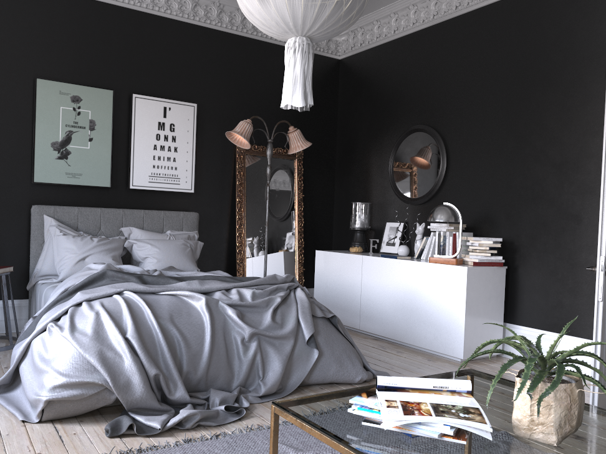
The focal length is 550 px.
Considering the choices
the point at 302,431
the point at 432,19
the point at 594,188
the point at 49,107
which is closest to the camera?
the point at 302,431

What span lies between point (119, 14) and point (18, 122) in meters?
1.63

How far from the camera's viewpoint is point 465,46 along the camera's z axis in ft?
19.4

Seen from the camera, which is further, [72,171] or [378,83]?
[378,83]

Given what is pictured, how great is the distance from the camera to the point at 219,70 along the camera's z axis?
266 inches

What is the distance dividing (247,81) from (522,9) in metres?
3.25

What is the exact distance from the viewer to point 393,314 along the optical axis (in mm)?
5753

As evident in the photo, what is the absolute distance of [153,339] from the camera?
351 centimetres

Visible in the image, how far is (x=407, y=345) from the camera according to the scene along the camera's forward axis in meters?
5.65

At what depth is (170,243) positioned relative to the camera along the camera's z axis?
229 inches

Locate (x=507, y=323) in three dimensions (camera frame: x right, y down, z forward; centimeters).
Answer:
(199, 94, 536)

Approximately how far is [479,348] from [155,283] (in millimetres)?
2855

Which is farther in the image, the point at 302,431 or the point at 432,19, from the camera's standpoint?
the point at 432,19

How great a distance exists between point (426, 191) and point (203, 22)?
10.8 ft

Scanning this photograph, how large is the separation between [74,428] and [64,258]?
245 centimetres

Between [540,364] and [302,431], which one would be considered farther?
[302,431]

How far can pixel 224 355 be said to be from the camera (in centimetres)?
375

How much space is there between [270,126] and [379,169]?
1.51 meters

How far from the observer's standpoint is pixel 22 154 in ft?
18.4

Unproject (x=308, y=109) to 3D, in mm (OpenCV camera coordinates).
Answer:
(33, -661, 3128)

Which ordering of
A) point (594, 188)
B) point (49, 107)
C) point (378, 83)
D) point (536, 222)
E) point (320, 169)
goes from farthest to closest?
point (320, 169) > point (378, 83) > point (49, 107) > point (536, 222) > point (594, 188)

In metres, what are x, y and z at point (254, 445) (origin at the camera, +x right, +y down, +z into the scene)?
(-0.27, 1.18, 2.97)

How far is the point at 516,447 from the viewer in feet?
5.49
